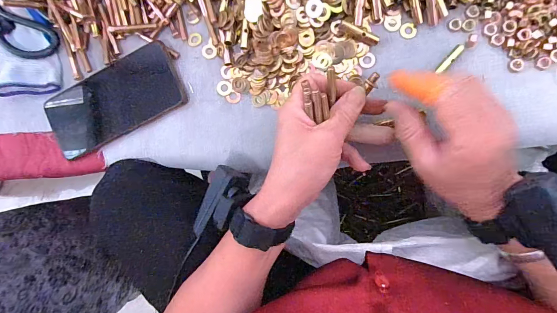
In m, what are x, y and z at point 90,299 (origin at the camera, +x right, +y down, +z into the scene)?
(-0.287, 0.219, 0.484)

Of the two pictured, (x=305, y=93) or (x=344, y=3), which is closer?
(x=305, y=93)

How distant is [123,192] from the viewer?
584mm

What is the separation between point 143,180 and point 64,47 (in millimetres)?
301

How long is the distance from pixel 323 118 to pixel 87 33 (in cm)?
28.9

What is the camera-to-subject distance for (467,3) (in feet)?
1.027

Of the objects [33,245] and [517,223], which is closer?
[517,223]

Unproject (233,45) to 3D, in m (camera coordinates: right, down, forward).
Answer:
(-0.049, -0.121, 0.347)

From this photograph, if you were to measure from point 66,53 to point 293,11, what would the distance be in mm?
268

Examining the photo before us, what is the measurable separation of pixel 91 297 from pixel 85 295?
0.013 m

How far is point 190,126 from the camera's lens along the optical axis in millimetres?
359

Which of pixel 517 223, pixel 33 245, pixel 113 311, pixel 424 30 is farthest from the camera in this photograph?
pixel 113 311

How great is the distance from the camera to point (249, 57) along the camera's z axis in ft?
1.125

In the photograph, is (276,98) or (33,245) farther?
(33,245)

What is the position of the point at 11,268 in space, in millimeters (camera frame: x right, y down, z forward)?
(-350, 147, 416)

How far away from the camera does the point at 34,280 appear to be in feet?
1.418

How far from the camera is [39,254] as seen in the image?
1.504 ft

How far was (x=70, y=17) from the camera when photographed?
1.163 feet

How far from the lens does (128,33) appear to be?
1.192ft

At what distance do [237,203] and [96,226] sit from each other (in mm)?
371

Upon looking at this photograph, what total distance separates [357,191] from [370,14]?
0.400 metres

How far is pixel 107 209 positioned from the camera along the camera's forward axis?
559 mm

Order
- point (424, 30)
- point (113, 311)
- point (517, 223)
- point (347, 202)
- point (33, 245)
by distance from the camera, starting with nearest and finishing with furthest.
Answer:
point (517, 223), point (424, 30), point (33, 245), point (113, 311), point (347, 202)
